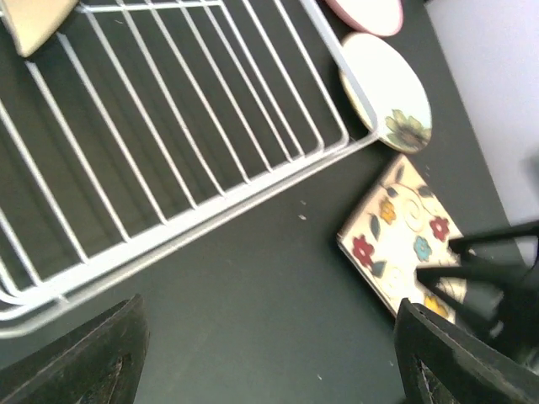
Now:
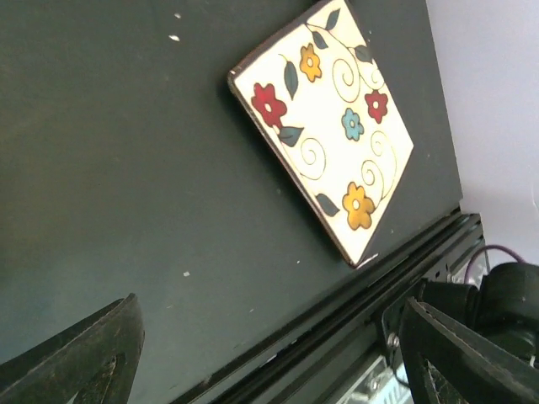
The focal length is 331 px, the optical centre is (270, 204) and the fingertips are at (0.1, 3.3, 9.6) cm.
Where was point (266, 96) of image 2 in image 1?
[361, 245]
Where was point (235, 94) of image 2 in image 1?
[342, 250]
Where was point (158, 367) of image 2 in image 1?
out of view
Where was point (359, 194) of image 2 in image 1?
[433, 304]
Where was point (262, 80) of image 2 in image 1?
[357, 233]
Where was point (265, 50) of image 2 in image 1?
[356, 213]
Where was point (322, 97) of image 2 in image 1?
[398, 233]
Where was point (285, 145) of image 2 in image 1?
[376, 277]
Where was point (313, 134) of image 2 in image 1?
[394, 264]
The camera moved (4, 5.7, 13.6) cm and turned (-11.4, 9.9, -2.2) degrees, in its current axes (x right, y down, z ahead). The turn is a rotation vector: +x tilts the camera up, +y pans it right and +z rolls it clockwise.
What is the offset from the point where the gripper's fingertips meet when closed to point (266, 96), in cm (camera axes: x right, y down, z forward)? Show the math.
In image 1: (361, 245)
Lens distortion: small
Corrected for the turn = (361, 245) rotated by (11.4, -9.9, 2.2) degrees = (301, 181)
Disparity in y = 181 - 96 = 85 px
Pixels from centre = 181 - 204 = -23 px
Depth = (focal length × move down - pixels from centre × move ahead) / disparity = (331 × 5.7 - (-23) × 13.6) / 85 = (1886.7 - (-312.8)) / 85 = 2199.5 / 85 = 25.9 cm
Right of the camera = (x - centre x) × depth / focal length = (266 - 270) × 25.9 / 331 = -0.3 cm
Down from the camera = (y - centre y) × depth / focal length = (96 - 204) × 25.9 / 331 = -8.5 cm
From the fingertips = (right, down, depth) - fingertips = (-0.3, -8.5, 25.9) - (0.1, 3.3, 9.6) = (-0.4, -11.8, 16.3) cm
Between the fingers? no
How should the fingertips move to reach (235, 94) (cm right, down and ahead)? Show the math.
In image 1: (342, 250)
Lens distortion: small
Corrected for the turn = (342, 250) rotated by (11.4, -9.9, 2.2) degrees = (283, 185)
Disparity in y = 185 - 94 = 91 px
Pixels from centre = 185 - 204 = -19 px
Depth = (focal length × move down - pixels from centre × move ahead) / disparity = (331 × 5.7 - (-19) × 13.6) / 91 = (1886.7 - (-258.4)) / 91 = 2145.1 / 91 = 23.6 cm
Right of the camera = (x - centre x) × depth / focal length = (235 - 270) × 23.6 / 331 = -2.5 cm
Down from the camera = (y - centre y) × depth / focal length = (94 - 204) × 23.6 / 331 = -7.8 cm
From the fingertips = (right, down, depth) - fingertips = (-2.5, -7.8, 23.6) - (0.1, 3.3, 9.6) = (-2.6, -11.1, 14.0) cm
Between the fingers? no
